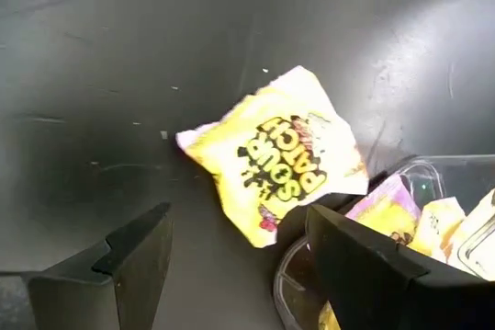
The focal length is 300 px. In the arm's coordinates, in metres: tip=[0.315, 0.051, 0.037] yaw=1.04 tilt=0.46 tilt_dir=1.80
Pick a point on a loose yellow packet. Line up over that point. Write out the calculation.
Loose yellow packet: at (279, 165)
Where the gripper would land: (220, 209)
Error right in the picture ≈ 0.021 m
Error up in the picture ≈ 0.019 m
Picture right, in the arm's axes = (cos(yaw), sin(yaw)) = (cos(1.04), sin(1.04)) = (0.506, 0.862)
Picture up, in the arm's axes = (-sin(yaw), cos(yaw)) = (-0.862, 0.506)
Move = error right × picture right + error up × picture up = 0.021 × (0.506, 0.862) + 0.019 × (-0.862, 0.506) = (-0.006, 0.028) m
New position = tip + move = (0.315, 0.051) + (-0.006, 0.028) = (0.309, 0.079) m
Length of the move = √((-0.006)² + 0.028²) = 0.029 m
Already lined up (within 0.02 m)? 0.029 ≥ 0.02, so no
